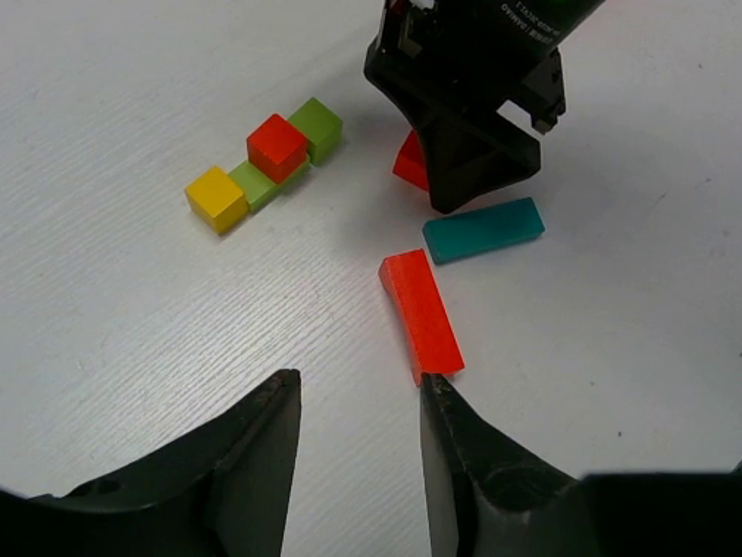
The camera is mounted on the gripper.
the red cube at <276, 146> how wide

1.2 inches

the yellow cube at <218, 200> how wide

1.3 inches

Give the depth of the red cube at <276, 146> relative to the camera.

13.0 inches

